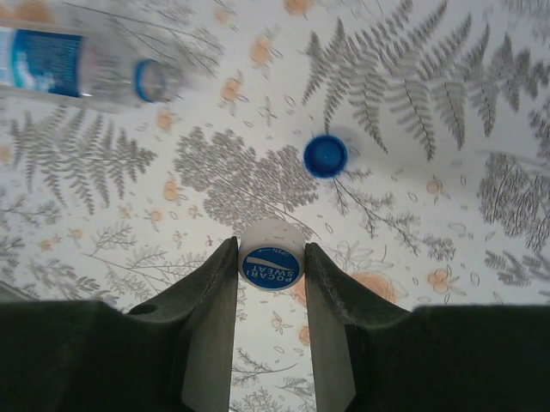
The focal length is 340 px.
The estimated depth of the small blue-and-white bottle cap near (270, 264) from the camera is 0.138 m.
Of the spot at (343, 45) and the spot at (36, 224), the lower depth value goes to the spot at (343, 45).
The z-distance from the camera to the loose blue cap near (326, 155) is 0.244 m.
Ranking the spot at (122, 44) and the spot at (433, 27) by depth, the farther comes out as the spot at (122, 44).
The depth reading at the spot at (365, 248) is 0.249 m.
